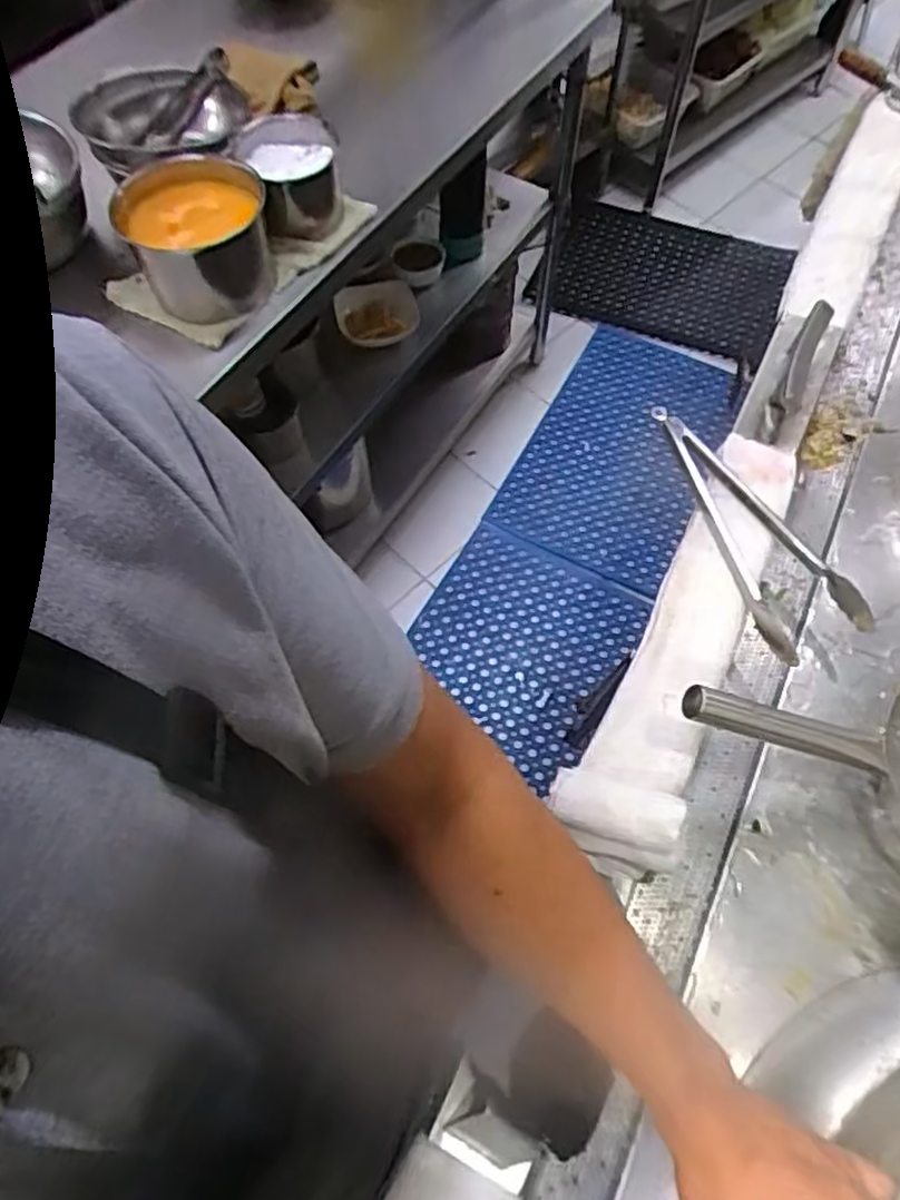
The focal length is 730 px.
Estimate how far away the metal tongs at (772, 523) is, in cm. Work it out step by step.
Edge pixels: (650, 410), (871, 629)
Actual span ≈ 35.5 cm
Span in the image = sqrt((871 - 650)^2 + (629 - 410)^2) = 311 px
Distance from the camera = focal length * actual span / span in the image = 730 * 35.5 / 311 = 83.3 cm
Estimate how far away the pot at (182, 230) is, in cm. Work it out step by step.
Edge pixels: (192, 156), (192, 324)
Actual span ≈ 20.6 cm
Span in the image = 324 - 156 = 168 px
Distance from the camera = focal length * actual span / span in the image = 730 * 20.6 / 168 = 89.5 cm
